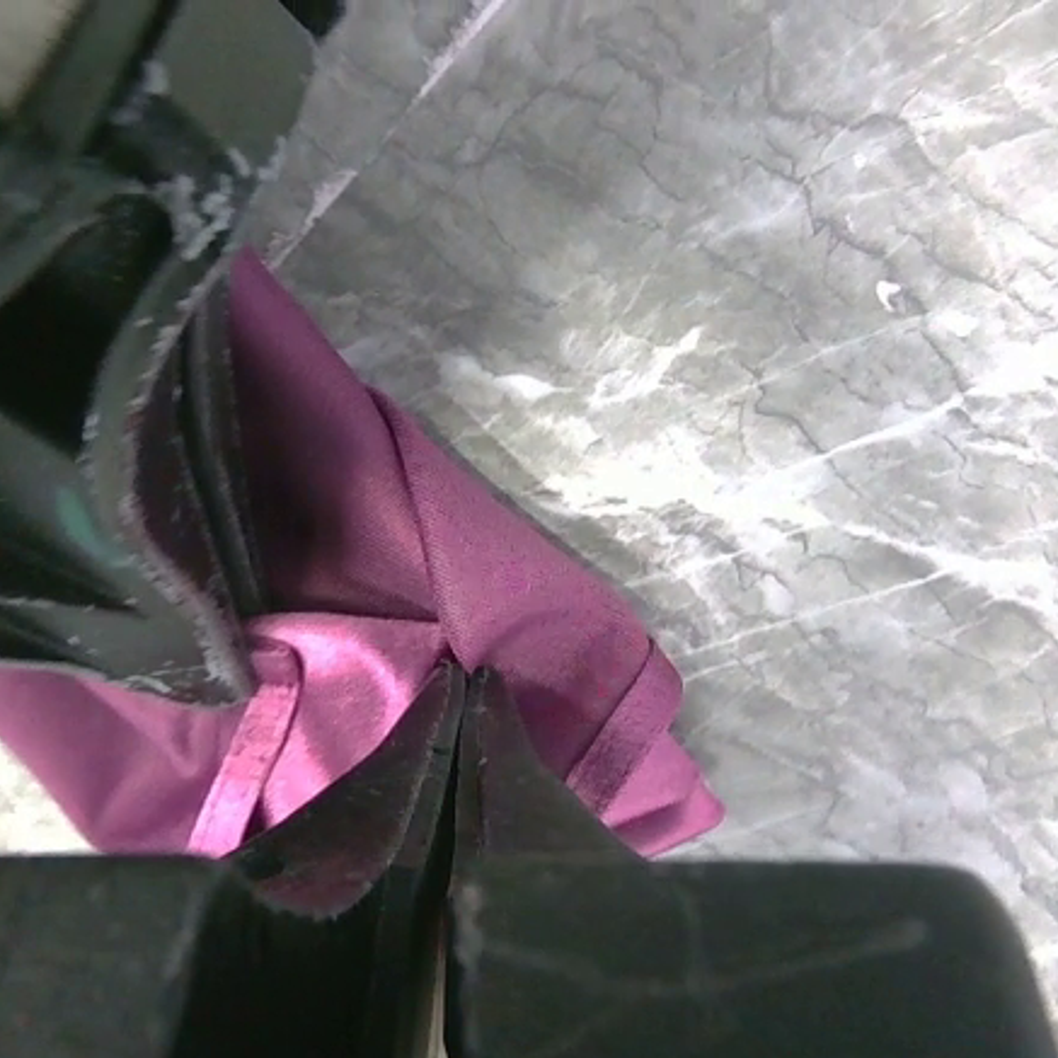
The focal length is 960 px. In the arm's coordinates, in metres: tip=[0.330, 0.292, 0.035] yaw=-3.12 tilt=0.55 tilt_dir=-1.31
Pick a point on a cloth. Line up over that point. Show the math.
Cloth: pixel (398, 567)
Where the gripper would land: (488, 641)
Gap right in the image ~ -0.012 m
Gap up in the image ~ 0.017 m
Image right, in the arm's axes = (cos(yaw), sin(yaw)) = (cos(-3.12), sin(-3.12)) = (-1.000, -0.022)
Image up, in the arm's axes = (-sin(yaw), cos(yaw)) = (0.022, -1.000)
Move = gap right * image right + gap up * image up = -0.012 * (-1.000, -0.022) + 0.017 * (0.022, -1.000) = (0.012, -0.017) m
Target = tip + move = (0.330, 0.292) + (0.012, -0.017) = (0.342, 0.275) m
Distance to move = sqrt(0.012**2 + (-0.017)**2) = 0.021 m
Lined up to begin with (within 0.02 m)? 0.021 >= 0.02, so no
